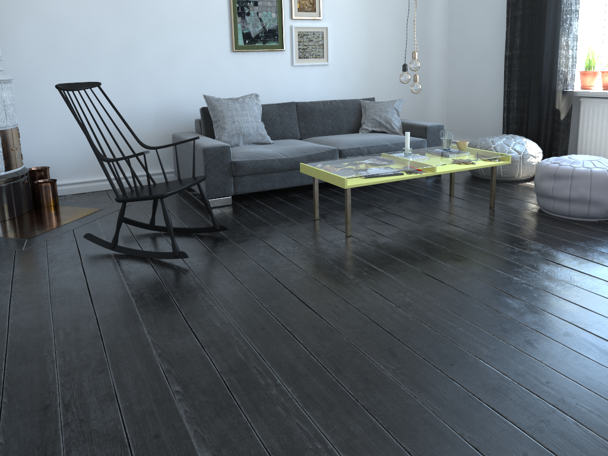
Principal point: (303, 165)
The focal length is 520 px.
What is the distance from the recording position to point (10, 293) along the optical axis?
2.59 meters

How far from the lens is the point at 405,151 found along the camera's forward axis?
3.85 m

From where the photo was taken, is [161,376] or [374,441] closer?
[374,441]

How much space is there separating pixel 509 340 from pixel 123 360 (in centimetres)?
148

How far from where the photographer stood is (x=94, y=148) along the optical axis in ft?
9.92

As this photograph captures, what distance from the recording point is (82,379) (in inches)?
73.0

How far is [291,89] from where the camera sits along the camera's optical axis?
5.46 meters

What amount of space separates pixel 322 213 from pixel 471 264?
1291 millimetres

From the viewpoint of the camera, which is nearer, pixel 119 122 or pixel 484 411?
pixel 484 411

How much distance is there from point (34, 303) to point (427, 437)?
1897 mm

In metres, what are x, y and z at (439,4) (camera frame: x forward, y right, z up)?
(6.16, 1.59, 1.90)

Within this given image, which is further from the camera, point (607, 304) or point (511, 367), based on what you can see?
point (607, 304)

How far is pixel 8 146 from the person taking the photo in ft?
12.8

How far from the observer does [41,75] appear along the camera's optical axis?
4.39 metres

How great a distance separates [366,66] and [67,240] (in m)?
3.68

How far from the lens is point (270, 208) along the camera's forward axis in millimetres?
3998

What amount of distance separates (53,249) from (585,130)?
4.56 meters

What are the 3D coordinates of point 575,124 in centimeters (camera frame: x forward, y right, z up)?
(506, 263, 39)

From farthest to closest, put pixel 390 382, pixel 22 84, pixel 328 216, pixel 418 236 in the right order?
pixel 22 84, pixel 328 216, pixel 418 236, pixel 390 382

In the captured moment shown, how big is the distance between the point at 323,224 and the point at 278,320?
1376 mm

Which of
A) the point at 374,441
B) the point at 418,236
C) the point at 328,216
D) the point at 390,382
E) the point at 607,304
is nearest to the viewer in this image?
the point at 374,441

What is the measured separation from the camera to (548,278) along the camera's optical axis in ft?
8.57

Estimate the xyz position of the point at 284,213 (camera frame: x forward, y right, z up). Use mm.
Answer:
(3862, -143, -353)
